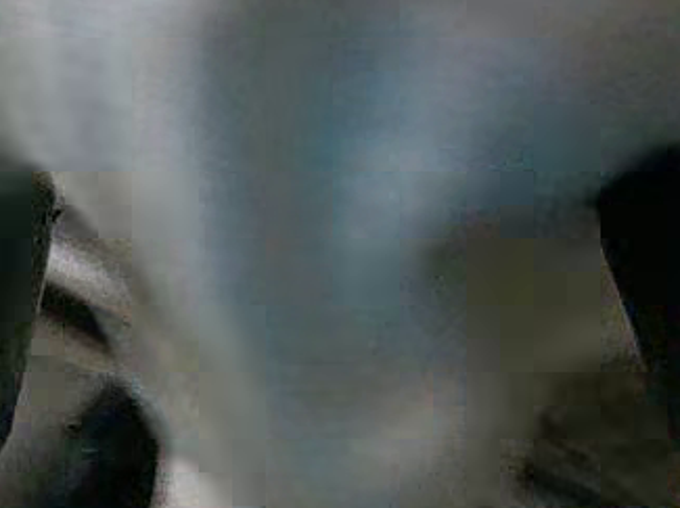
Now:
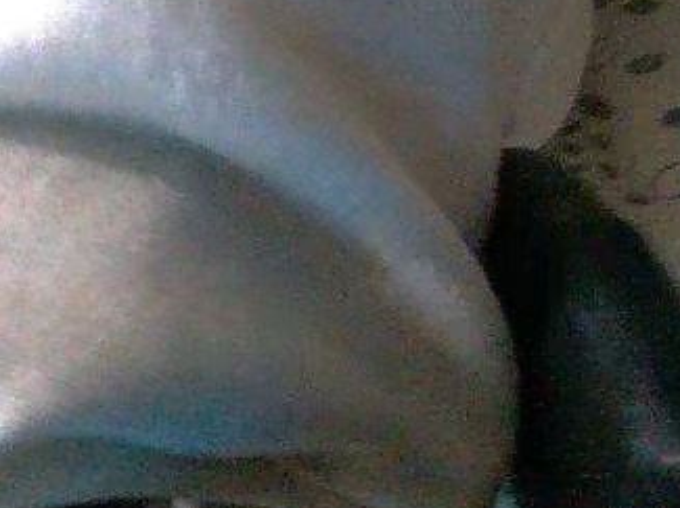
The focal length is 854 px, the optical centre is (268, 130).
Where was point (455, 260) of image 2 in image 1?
moved
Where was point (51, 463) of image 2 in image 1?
moved
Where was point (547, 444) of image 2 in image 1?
on the gripper
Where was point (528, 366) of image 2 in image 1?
on the gripper
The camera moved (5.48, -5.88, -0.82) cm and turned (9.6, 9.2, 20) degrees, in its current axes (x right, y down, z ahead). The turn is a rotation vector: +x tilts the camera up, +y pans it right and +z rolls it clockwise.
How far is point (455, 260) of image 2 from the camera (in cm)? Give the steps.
Match in image 1: it moved, so can't triangulate
Depth by eye ≈ 6.5 cm
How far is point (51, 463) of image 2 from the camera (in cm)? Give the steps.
Match in image 1: it moved, so can't triangulate
Depth by eye ≈ 5.5 cm
